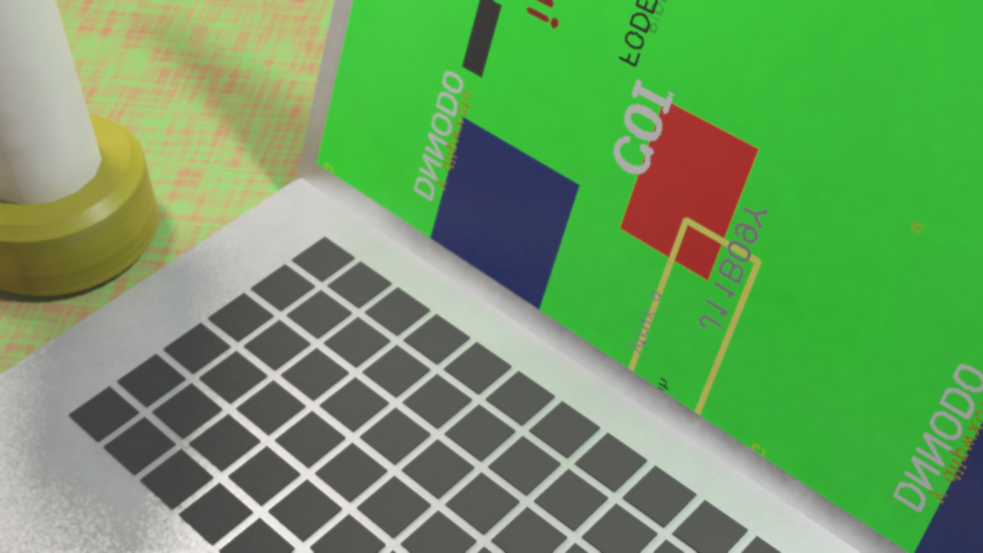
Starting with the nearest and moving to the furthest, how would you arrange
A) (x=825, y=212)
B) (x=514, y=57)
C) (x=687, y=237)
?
(x=825, y=212), (x=687, y=237), (x=514, y=57)

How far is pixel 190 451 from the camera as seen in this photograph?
0.429 metres

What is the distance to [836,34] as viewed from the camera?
0.370 metres

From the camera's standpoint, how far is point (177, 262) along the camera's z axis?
0.488 m

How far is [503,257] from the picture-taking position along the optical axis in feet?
1.517

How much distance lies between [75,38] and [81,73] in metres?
0.026

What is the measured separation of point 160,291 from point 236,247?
3.2 centimetres

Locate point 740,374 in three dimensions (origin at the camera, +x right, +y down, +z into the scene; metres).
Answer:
(0.075, 0.030, 0.412)

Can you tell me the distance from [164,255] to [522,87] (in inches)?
6.17

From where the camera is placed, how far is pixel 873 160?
37.1cm

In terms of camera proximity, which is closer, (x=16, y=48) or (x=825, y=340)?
(x=825, y=340)

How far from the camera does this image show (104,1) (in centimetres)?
62.4

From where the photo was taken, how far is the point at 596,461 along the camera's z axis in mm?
422

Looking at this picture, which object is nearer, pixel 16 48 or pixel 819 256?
pixel 819 256

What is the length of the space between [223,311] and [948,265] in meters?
0.239

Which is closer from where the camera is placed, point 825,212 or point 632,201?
point 825,212

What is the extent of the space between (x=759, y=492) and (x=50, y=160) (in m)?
0.261

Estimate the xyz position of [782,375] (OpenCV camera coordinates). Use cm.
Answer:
(8.6, 2.9, 40.3)

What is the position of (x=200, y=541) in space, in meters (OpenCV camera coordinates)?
(-0.086, 0.079, 0.406)

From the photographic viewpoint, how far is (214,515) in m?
0.411

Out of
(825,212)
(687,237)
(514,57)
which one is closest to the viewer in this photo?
(825,212)

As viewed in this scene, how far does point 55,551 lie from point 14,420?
0.182ft

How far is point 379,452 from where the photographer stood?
0.427 metres
